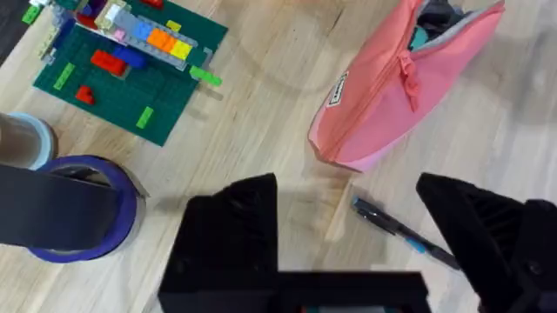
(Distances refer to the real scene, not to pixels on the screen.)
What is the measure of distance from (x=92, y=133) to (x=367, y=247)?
323mm

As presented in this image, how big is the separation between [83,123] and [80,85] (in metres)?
0.043

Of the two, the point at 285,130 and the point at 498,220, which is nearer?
the point at 498,220

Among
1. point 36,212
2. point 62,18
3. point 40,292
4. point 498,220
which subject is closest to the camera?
point 498,220

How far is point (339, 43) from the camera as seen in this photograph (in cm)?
38.3

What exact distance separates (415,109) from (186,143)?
9.54 inches

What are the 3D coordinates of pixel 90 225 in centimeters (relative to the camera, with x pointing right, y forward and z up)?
(-13.7, 23.4, -4.9)

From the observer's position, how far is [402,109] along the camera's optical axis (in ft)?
1.008

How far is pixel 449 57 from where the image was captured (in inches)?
11.95

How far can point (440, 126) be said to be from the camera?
1.216 feet

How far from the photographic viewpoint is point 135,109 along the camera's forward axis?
0.351 metres

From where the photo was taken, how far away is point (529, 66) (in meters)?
0.392

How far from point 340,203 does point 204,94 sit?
0.644 feet

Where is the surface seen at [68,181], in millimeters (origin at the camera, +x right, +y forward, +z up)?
(-143, 218, -15)

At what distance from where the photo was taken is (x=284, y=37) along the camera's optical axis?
1.249 feet

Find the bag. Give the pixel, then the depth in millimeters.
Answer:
(392,87), 286 millimeters

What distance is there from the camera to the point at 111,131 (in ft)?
1.142

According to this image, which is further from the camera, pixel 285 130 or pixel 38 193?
pixel 285 130
